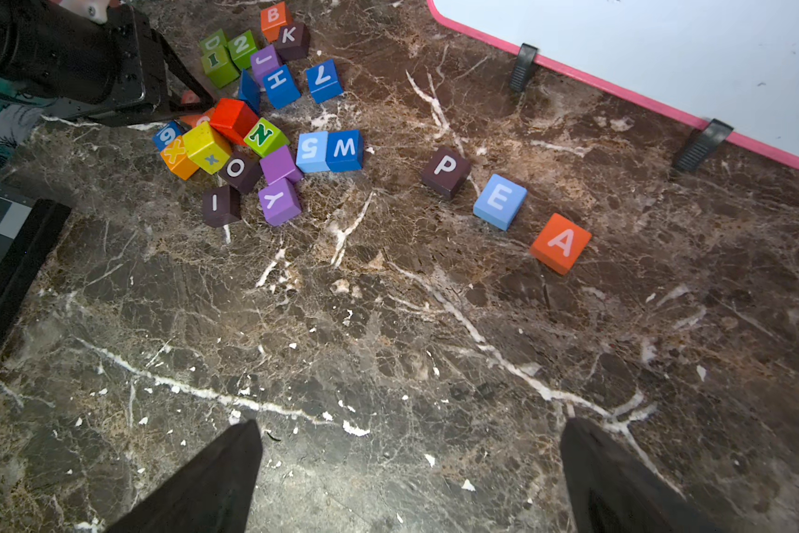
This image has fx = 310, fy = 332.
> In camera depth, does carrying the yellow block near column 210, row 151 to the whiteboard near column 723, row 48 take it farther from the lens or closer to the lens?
closer
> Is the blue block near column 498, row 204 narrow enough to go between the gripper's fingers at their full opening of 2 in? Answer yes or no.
yes
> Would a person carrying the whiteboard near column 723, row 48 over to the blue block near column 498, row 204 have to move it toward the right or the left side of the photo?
left
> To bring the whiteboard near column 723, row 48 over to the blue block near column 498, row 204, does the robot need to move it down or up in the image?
down
